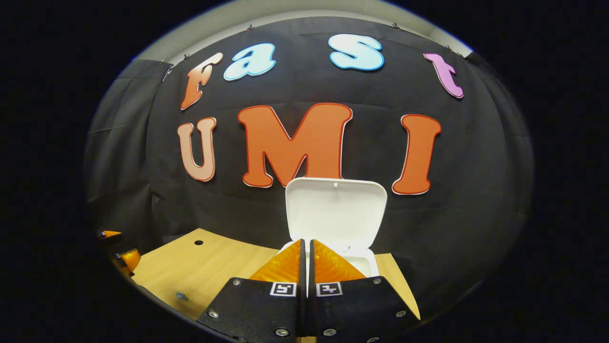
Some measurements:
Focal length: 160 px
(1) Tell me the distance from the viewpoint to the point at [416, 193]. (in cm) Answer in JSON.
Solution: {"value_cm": 41.0}
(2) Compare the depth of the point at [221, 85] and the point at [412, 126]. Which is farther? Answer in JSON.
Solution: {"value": "point at [221, 85]"}
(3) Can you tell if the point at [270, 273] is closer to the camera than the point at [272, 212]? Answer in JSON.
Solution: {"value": true}
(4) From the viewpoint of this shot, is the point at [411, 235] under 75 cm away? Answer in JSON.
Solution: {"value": true}
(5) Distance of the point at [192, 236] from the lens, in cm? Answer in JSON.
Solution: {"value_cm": 60.4}
